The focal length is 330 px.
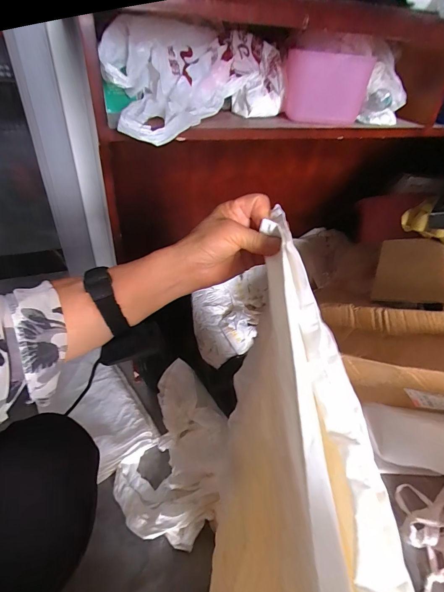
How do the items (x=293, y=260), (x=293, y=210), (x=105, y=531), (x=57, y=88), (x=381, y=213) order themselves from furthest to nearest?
(x=293, y=210), (x=381, y=213), (x=57, y=88), (x=105, y=531), (x=293, y=260)

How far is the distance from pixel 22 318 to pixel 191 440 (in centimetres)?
51.0

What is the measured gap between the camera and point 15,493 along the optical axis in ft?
1.046

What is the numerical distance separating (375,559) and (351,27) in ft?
1.822

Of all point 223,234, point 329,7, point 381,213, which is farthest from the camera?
point 381,213

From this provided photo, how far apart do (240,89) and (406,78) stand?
0.305 m

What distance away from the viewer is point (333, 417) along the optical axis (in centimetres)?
20.9

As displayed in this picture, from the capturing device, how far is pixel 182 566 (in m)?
0.558

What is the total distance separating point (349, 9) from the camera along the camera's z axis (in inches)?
16.06

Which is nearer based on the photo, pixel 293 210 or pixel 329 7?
pixel 329 7

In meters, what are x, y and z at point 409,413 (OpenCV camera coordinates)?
(0.348, 0.218, 0.607)

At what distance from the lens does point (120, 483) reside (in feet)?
2.059

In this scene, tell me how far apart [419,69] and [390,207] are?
386 millimetres

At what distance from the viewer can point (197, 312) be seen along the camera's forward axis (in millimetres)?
887

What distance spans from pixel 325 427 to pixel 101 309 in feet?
0.767

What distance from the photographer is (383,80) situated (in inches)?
22.89

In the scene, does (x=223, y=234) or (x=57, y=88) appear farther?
(x=57, y=88)

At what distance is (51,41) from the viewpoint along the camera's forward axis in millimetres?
548

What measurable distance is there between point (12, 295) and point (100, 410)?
1.618ft

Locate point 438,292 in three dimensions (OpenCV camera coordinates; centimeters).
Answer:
(37.4, -0.5, 56.3)

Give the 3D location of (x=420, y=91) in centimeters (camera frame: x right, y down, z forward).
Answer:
(36.0, -37.0, 59.2)

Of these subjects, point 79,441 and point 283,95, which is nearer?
point 79,441

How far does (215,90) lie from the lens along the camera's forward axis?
1.736ft
